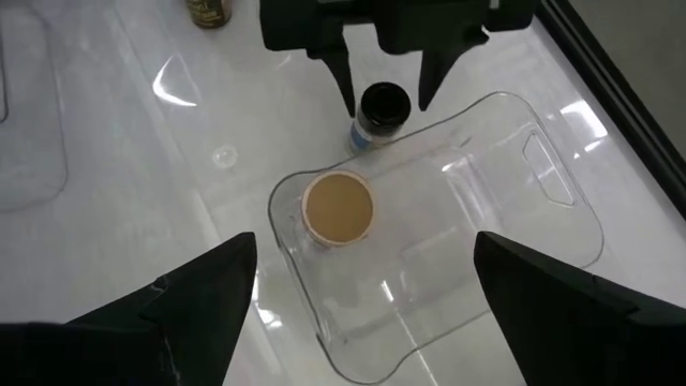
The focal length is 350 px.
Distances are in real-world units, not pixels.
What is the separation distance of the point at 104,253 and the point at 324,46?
0.302m

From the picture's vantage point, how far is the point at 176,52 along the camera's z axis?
0.409 metres

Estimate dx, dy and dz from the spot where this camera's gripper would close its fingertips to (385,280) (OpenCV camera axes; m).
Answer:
(0.037, 0.075, 0.264)

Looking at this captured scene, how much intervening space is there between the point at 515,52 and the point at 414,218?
27.0 cm

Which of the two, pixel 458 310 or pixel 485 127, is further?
pixel 485 127

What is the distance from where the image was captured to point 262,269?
14.28 inches

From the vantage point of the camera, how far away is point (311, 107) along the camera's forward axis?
16.14 inches

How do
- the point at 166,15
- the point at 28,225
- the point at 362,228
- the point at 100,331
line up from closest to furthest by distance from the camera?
the point at 100,331, the point at 362,228, the point at 28,225, the point at 166,15

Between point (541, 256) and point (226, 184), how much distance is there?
342 mm

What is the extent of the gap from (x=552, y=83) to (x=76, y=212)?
58.5cm

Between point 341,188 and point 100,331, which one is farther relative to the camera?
point 341,188

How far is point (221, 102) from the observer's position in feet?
1.313

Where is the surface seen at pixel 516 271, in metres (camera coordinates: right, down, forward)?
(0.044, 0.020, 0.086)

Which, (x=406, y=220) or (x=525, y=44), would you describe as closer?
(x=406, y=220)

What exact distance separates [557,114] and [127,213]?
525 millimetres

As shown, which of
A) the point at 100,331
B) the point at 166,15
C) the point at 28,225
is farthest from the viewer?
the point at 166,15

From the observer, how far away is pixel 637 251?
415mm

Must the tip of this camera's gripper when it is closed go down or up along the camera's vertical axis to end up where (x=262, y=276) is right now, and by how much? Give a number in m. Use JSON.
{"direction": "down", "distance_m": 0.068}

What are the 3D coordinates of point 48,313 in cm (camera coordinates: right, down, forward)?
(-28.2, 11.7, 33.3)

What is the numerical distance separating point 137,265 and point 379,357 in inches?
10.39

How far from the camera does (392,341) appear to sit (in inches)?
14.13

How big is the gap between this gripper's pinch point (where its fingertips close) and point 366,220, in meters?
0.161

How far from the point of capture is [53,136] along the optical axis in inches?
14.58

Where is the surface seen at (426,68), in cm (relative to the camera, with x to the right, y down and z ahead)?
(7.2, -10.5, 29.1)

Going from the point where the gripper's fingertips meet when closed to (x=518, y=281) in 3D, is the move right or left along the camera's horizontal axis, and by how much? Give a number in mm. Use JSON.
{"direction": "right", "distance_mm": 33}

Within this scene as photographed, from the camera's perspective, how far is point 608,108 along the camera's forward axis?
17.69 inches

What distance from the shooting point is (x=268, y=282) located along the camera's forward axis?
360 millimetres
